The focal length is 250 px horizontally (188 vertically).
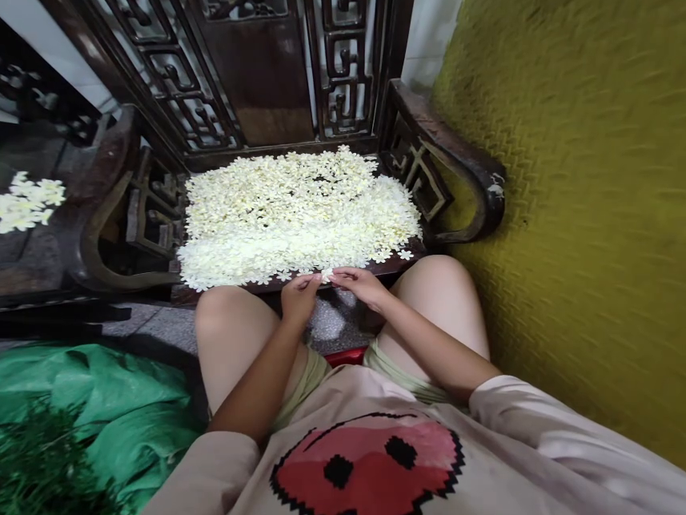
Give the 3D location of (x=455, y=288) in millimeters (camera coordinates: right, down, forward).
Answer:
(187, 69, 427)

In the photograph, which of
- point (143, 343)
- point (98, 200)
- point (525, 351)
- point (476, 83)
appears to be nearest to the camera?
point (98, 200)

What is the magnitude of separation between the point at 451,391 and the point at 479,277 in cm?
27.7

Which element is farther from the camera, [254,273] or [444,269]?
[254,273]

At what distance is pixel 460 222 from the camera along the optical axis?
1.773ft

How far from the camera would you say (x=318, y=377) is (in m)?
0.401

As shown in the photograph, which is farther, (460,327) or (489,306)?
(489,306)

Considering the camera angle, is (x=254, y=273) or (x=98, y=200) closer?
(x=98, y=200)

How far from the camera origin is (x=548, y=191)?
0.316m

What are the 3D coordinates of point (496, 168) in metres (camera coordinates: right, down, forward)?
(0.226, -0.174, 0.379)

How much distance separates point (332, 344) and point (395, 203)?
1.981ft

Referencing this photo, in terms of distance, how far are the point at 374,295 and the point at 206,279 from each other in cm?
37.1

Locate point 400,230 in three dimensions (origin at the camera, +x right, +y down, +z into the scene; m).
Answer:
(0.133, -0.085, 0.592)

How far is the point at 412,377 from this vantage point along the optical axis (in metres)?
0.384

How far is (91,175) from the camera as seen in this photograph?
405 millimetres

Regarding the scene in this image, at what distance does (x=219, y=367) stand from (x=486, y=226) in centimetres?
48.7

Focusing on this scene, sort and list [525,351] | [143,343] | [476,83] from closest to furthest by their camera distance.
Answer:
1. [525,351]
2. [476,83]
3. [143,343]

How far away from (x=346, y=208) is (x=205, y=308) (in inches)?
16.01

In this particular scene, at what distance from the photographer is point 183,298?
1.750 ft

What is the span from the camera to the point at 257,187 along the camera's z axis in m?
0.636

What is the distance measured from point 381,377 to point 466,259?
1.139 feet

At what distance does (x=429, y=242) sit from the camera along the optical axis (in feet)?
1.988

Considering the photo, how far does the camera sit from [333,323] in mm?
842
